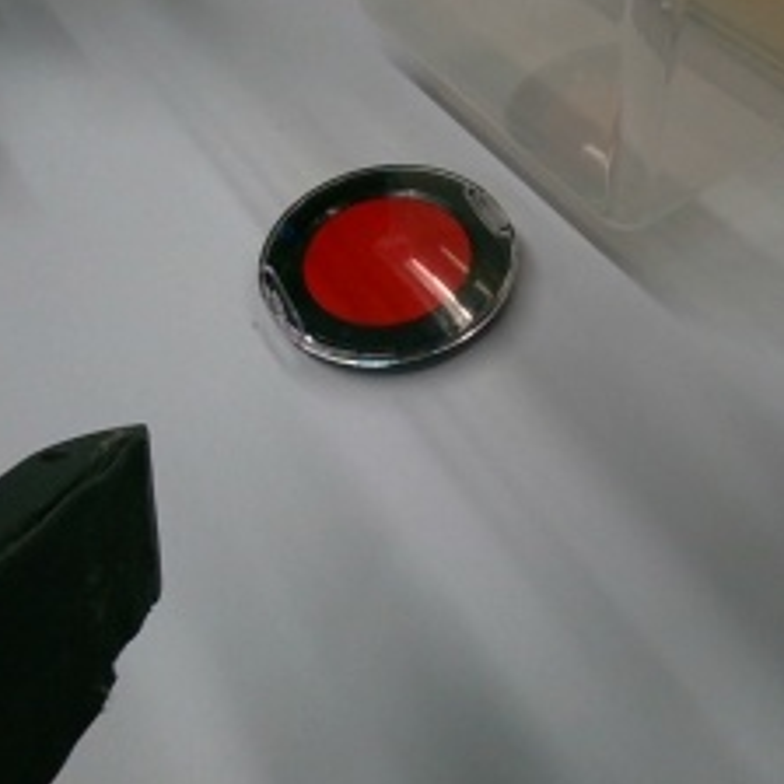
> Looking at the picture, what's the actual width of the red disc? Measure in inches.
1.6 in.
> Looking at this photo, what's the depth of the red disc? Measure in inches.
7.2 in.
